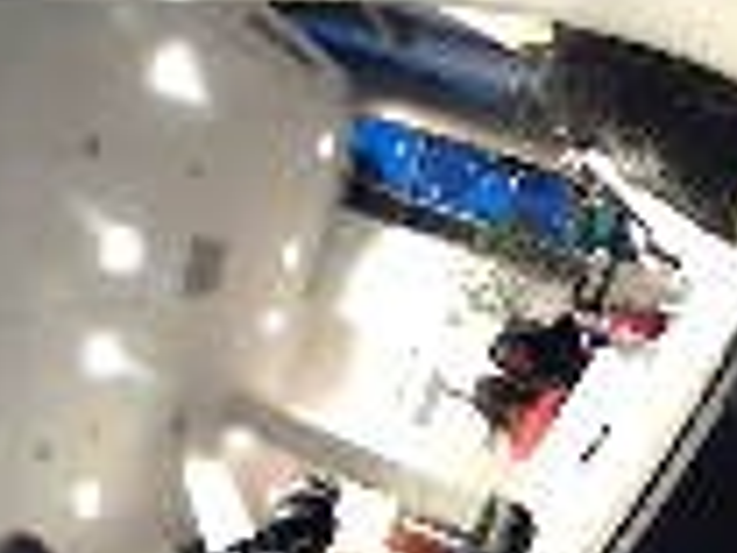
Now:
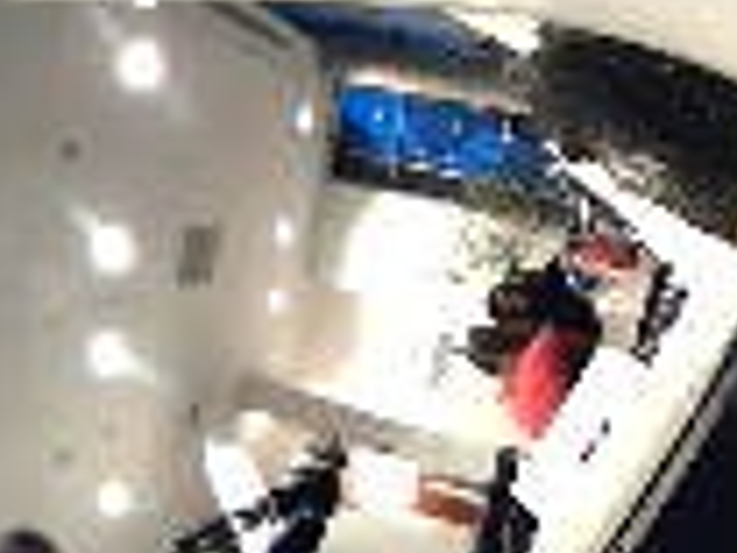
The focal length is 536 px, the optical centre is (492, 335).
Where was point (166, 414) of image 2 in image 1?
[153, 422]
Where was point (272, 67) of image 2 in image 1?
[297, 86]
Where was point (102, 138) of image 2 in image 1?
[119, 138]
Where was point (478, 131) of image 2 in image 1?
[491, 175]
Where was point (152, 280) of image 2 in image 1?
[155, 285]
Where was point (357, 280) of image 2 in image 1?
[358, 311]
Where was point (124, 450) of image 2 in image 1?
[107, 453]
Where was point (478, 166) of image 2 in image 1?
[488, 211]
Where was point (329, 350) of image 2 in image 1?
[323, 378]
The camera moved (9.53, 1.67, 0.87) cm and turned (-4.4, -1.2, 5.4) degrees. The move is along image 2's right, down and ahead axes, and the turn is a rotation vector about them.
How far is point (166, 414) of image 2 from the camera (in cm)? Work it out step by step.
Match in image 1: (153, 422)
Lens distortion: too large to triangulate
Estimated depth ≈ 456.9 cm
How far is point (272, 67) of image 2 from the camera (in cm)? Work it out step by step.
Match in image 1: (297, 86)
Lens distortion: too large to triangulate
Estimated depth ≈ 485.4 cm
